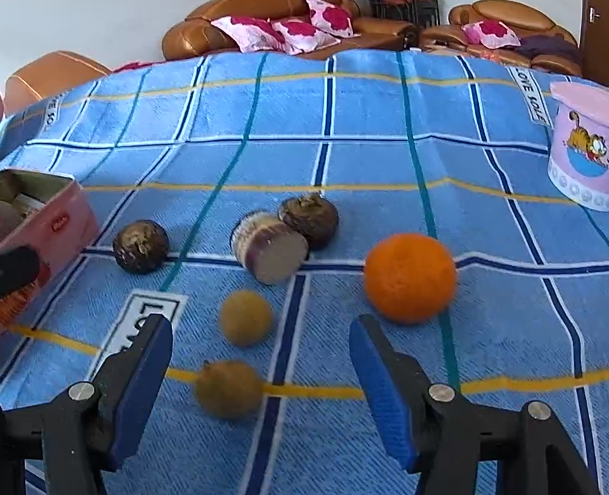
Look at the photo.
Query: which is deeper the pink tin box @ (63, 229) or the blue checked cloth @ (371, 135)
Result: The blue checked cloth.
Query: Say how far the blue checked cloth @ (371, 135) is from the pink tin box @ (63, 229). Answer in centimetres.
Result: 27.2 centimetres.
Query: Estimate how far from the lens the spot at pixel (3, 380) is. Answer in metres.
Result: 0.140 metres.
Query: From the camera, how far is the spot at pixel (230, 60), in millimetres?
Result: 369 millimetres.
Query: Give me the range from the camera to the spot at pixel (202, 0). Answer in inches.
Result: 85.5 inches.
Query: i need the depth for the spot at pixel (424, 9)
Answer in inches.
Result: 117.6 inches.
